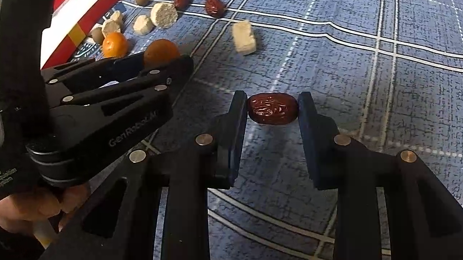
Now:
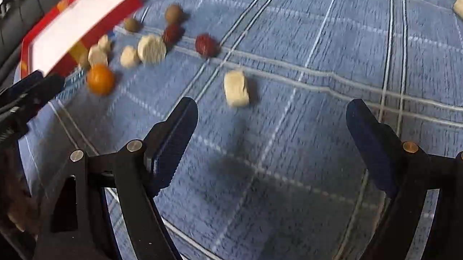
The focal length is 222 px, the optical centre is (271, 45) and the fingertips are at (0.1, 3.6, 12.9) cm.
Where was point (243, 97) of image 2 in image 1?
[250, 44]
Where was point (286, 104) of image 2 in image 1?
[289, 49]
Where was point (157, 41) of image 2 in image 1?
[168, 7]
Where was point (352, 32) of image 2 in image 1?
out of view
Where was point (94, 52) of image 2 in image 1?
[107, 24]
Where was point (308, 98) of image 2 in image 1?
[309, 44]
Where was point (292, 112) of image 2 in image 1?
[294, 55]
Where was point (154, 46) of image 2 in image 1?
[166, 11]
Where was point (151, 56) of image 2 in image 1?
[164, 21]
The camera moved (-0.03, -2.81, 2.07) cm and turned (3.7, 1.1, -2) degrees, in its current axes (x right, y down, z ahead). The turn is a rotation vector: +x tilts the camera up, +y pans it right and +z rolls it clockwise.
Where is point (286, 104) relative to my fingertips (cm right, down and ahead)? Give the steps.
Match in image 1: (289, 49)
Lens distortion: small
Without the rotation = (289, 49) rotated by (-3.7, -1.1, 2) degrees = (284, 64)
Parallax in y = 64 − 104 = -40 px
Pixels from centre = 64 − 45 = 19 px
Depth = (focal length × move down − pixels from centre × move ahead) / parallax = (222 × (-2.81) − 19 × 2.07) / (-40) = (-623.82 − 39.33) / (-40) = -663.15 / (-40) = 16.6 cm
Right of the camera = (x − centre x) × depth / focal length = (286 − 271) × 16.6 / 222 = 1.1 cm
Down from the camera = (y − centre y) × depth / focal length = (104 − 45) × 16.6 / 222 = 4.4 cm
From the fingertips = (right, down, depth) − fingertips = (1.1, 4.4, 16.6) − (0.1, 3.6, 12.9) = (1.0, 0.8, 3.7) cm
If I closed now, would that point be between the fingertips? no
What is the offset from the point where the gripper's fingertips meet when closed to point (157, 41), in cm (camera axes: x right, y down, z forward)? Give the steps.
Match in image 1: (168, 7)
Lens distortion: too large to triangulate
Depth ≈ 20.4 cm
Right of the camera ≈ -11.6 cm
Down from the camera ≈ -0.5 cm
From the fingertips = (right, down, depth) − fingertips = (-11.6, -0.5, 20.4) − (0.1, 3.6, 12.9) = (-11.7, -4.1, 7.5) cm
If I closed now, would that point be between the fingertips? no
